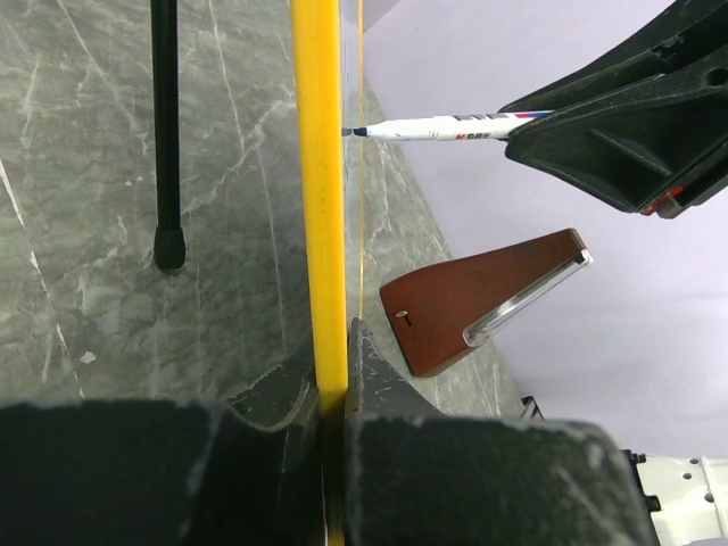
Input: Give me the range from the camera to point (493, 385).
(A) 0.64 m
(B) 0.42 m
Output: A
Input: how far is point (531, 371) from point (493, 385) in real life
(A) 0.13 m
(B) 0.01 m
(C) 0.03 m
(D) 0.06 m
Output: A
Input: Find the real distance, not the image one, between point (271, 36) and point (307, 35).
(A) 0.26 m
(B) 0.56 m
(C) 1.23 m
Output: B
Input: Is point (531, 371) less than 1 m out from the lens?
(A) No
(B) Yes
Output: B
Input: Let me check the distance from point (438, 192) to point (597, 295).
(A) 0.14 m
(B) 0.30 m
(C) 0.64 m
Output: B
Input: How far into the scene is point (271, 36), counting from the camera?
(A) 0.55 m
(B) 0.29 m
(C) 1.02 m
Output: A
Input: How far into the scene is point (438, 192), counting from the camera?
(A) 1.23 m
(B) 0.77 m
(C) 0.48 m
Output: B
